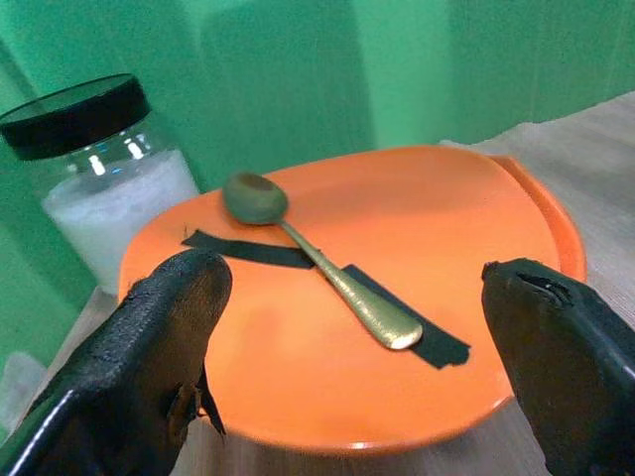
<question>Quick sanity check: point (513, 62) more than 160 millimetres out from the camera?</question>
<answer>Yes.</answer>
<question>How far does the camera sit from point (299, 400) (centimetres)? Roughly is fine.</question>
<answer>The depth is 14 centimetres.</answer>
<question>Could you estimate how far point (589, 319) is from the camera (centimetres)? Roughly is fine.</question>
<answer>It's roughly 7 centimetres from the lens.</answer>
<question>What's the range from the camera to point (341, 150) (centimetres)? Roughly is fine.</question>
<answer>About 39 centimetres from the camera.</answer>
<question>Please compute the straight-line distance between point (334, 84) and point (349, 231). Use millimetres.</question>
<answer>I get 179 millimetres.</answer>
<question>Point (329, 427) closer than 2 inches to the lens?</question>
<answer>No.</answer>
